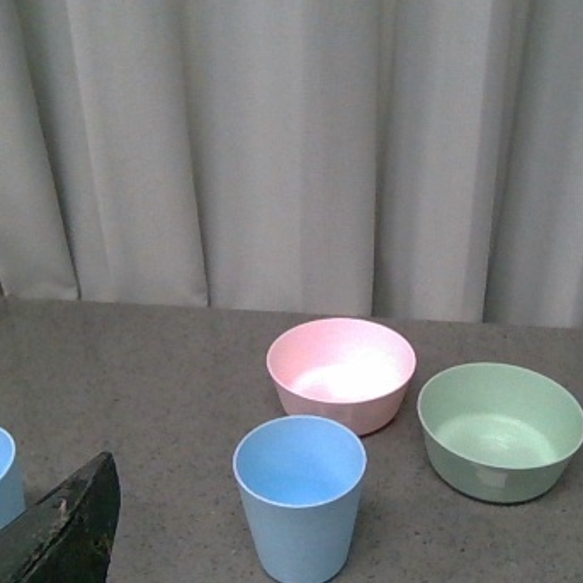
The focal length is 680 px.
narrower than 2.9 cm, the cup at (298, 464)? (Y/N)
=> N
Depth check: which is nearer the camera, the cup at (298, 464) or the green bowl at (502, 425)?
=> Measured from the camera, the closer of the cup at (298, 464) and the green bowl at (502, 425) is the cup.
The green bowl at (502, 425) and the cup at (298, 464): distance?
=> The distance separating the green bowl at (502, 425) and the cup at (298, 464) is roughly 18.6 cm.
